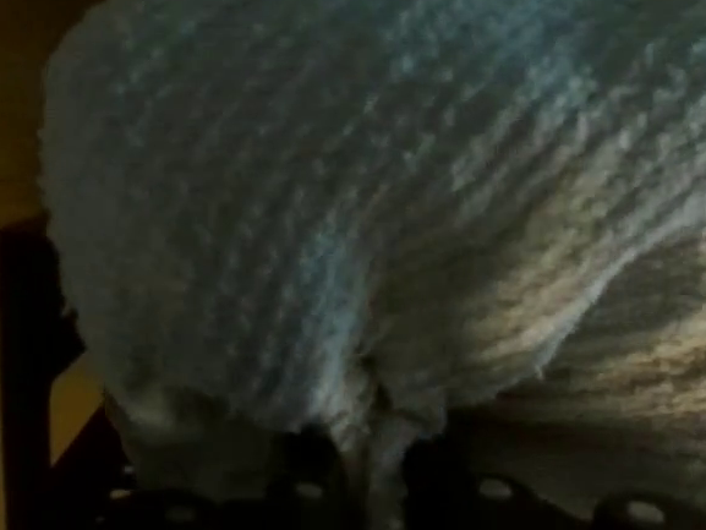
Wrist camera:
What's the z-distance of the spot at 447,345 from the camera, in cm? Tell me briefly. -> The distance between the lens and the spot at 447,345 is 14.9 cm.
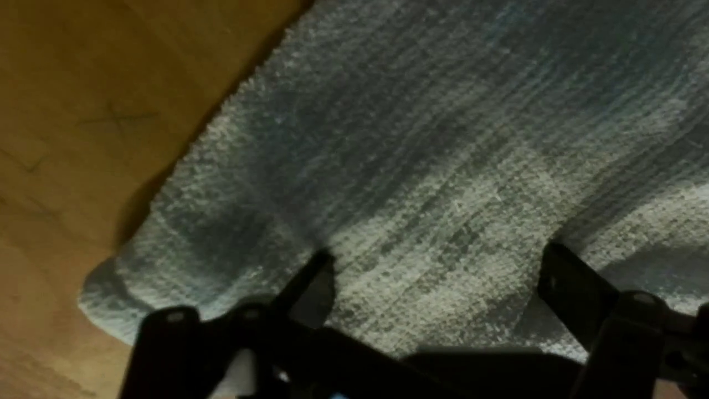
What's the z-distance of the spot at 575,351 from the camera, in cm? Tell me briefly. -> The distance between the lens and the spot at 575,351 is 16.0 cm.
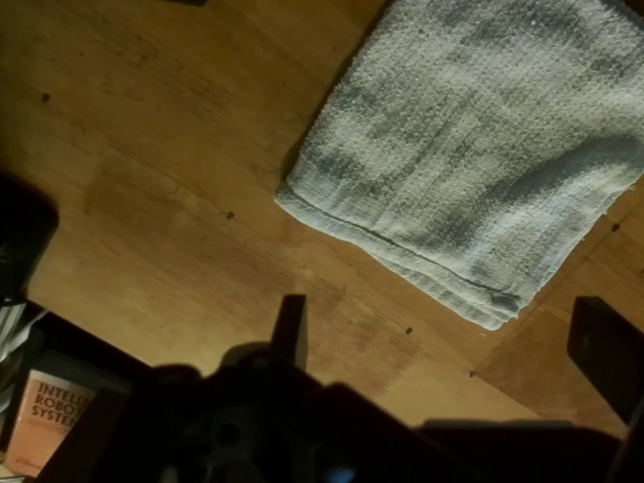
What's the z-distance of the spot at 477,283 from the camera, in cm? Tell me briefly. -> The distance between the lens and the spot at 477,283 is 34.5 cm.
